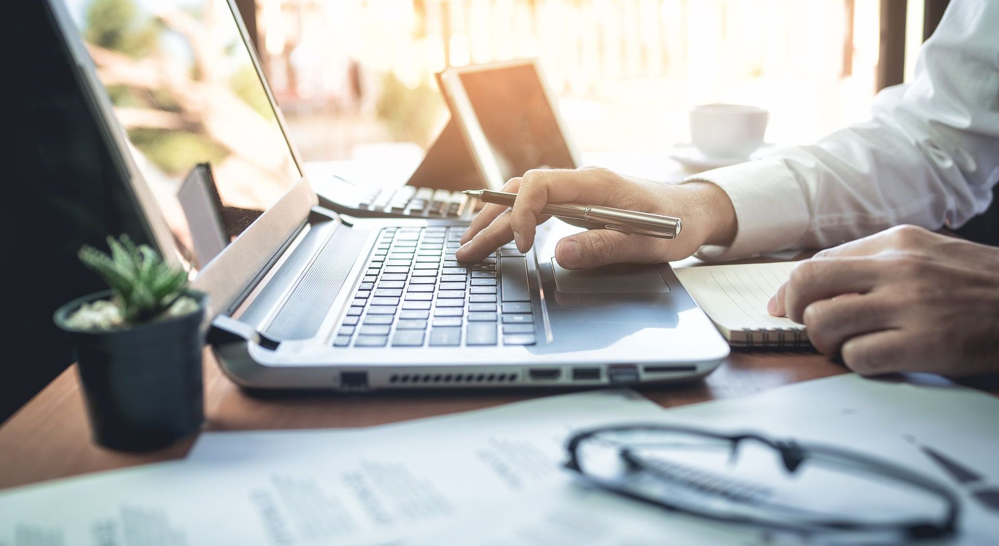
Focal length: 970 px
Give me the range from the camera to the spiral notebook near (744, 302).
21.8 inches.
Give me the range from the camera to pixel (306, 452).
16.2 inches.
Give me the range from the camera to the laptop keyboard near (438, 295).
21.4 inches.
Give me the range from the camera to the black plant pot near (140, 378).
15.9 inches.
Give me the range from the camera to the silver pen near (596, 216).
23.2 inches.
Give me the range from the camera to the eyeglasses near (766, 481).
15.0 inches.
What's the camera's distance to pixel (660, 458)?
15.6 inches.
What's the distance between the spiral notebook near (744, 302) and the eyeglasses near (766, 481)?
7.3 inches.
